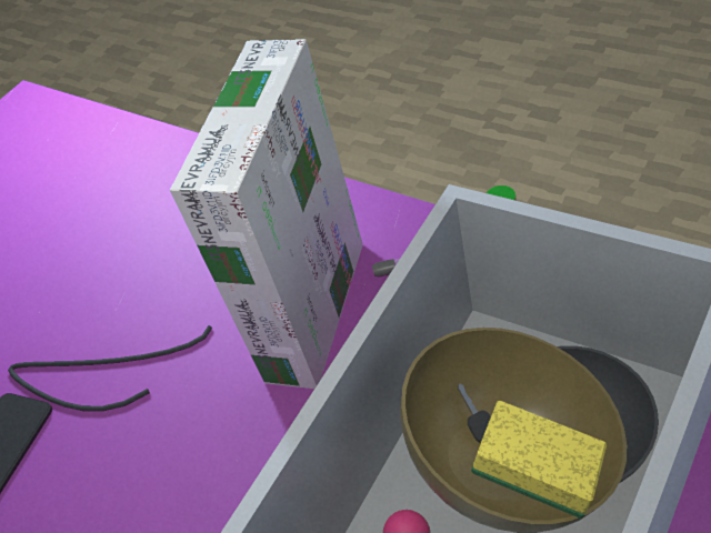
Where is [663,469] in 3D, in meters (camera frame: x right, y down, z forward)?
(0.206, 0.135, 0.577)

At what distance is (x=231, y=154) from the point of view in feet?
2.298

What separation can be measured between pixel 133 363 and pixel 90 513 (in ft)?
0.576

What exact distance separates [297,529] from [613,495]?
276 mm

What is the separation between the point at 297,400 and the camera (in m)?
0.875

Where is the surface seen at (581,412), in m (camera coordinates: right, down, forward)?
(0.191, 0.123, 0.729)

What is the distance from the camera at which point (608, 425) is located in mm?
703

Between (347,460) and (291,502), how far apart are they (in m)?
0.082

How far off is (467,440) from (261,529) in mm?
198

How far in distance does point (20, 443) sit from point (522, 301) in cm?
53.9

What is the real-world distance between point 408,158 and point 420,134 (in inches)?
3.74

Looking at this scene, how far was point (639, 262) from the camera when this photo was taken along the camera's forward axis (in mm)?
721

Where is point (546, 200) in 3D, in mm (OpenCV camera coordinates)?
(466, -162, 2114)

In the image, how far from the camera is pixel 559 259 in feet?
2.527

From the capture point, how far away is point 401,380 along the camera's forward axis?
78.6 centimetres

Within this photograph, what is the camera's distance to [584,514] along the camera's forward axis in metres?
0.626

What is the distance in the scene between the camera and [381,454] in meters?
0.793

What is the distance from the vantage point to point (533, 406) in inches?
29.60
